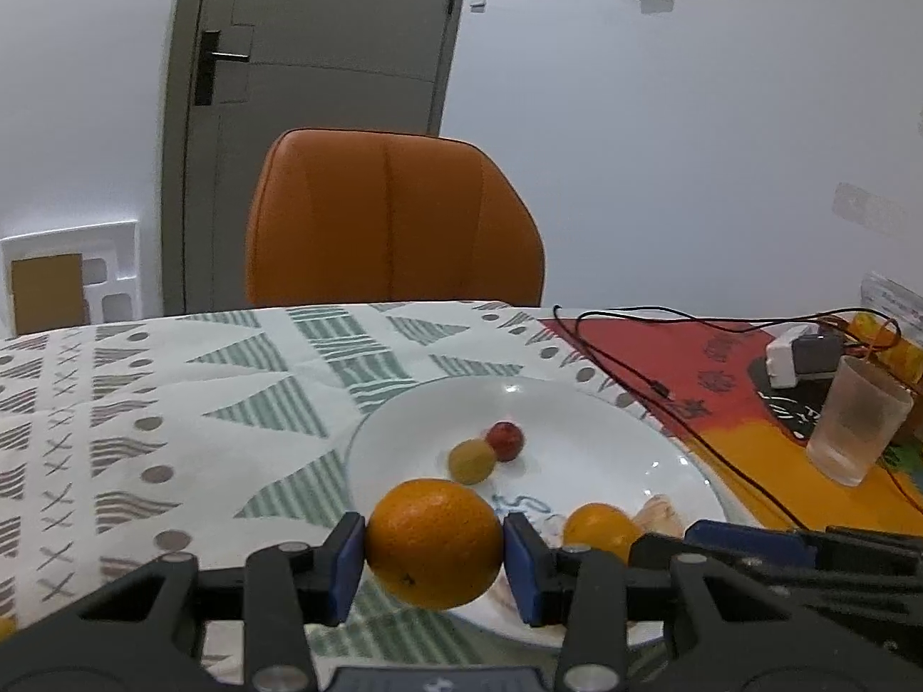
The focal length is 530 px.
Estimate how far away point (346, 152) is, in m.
0.696
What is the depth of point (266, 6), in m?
1.183
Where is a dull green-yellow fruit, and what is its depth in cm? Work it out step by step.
Position in the image: (472, 462)
Edge pixels: (448, 469), (495, 454)
Span in pixels = sqrt((495 - 448)^2 + (469 - 454)^2) = 49 px
Real span: about 2.8 cm
Depth = focal length * real span / span in pixels = 530 * 2.8 / 49 = 30.3 cm
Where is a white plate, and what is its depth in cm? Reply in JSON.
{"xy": [586, 452], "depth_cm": 33.5}
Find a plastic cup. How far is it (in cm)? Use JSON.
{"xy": [868, 403], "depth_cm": 35.0}
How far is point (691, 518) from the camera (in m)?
0.273
